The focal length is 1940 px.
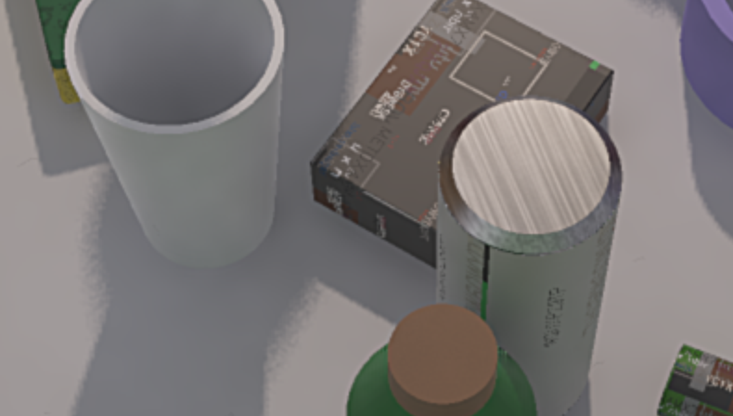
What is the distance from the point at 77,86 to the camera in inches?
23.78

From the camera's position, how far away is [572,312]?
585 mm

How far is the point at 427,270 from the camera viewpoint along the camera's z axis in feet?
2.263

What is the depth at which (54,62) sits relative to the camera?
703mm

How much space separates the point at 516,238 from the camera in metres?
0.544

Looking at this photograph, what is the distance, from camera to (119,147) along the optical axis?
616mm

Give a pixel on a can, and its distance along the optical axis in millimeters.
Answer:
(529, 234), 543 millimeters

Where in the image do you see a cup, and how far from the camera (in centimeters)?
[184, 71], 67.2 centimeters

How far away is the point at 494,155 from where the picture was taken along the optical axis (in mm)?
556

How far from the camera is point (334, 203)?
695 millimetres
